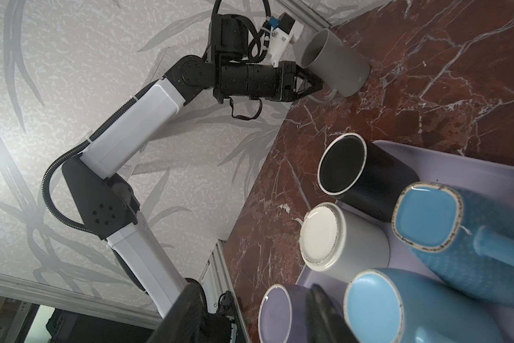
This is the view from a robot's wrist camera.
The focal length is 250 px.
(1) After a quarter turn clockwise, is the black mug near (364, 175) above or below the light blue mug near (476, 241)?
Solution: above
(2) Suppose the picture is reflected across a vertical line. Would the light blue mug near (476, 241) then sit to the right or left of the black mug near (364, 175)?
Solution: left
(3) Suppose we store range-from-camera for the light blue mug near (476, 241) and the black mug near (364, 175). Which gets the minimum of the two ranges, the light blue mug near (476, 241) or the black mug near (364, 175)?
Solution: the light blue mug
